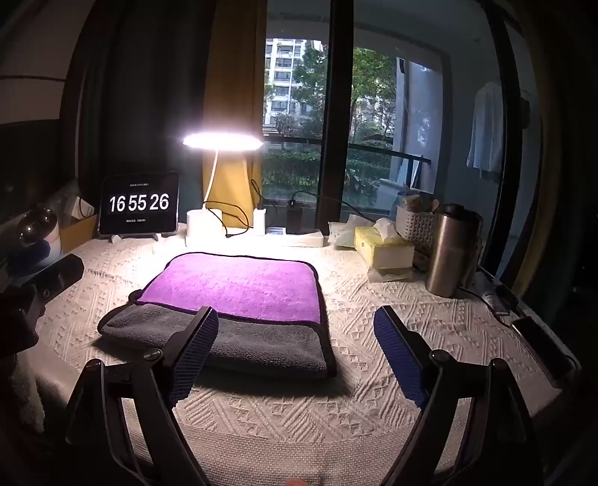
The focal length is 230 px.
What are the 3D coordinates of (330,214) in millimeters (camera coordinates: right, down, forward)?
(107, -96, 712)

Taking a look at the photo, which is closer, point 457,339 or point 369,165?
point 457,339

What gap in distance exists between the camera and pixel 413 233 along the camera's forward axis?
0.52 meters

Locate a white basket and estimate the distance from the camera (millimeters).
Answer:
(415, 224), 510 millimeters

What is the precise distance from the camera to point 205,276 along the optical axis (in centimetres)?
38.8

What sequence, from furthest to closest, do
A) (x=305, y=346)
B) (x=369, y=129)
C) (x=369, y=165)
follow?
(x=369, y=165) → (x=369, y=129) → (x=305, y=346)

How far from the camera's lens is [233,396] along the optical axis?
184mm

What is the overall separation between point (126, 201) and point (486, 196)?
223.4 cm

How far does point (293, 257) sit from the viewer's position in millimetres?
508

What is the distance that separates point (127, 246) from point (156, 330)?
353mm

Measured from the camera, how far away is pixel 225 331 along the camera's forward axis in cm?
25.8

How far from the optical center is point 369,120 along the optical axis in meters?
2.32

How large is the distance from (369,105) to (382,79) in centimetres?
42.0

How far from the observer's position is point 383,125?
7.734ft

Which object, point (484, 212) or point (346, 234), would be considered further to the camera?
point (484, 212)

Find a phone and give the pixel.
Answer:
(542, 344)

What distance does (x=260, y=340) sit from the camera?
0.822 feet

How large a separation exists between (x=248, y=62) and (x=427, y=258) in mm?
629

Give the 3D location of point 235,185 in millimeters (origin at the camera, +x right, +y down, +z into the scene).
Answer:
(-152, -148, 557)
